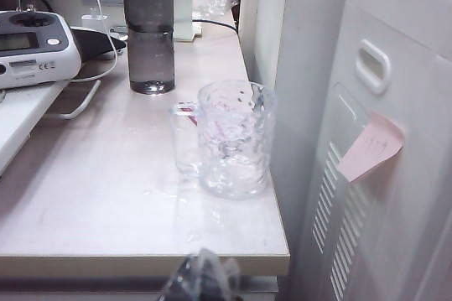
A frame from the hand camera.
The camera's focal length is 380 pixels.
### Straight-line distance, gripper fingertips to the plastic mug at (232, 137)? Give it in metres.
0.25 meters

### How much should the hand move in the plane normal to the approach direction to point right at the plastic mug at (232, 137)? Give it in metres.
0.01 meters to the right; 0.11 meters down

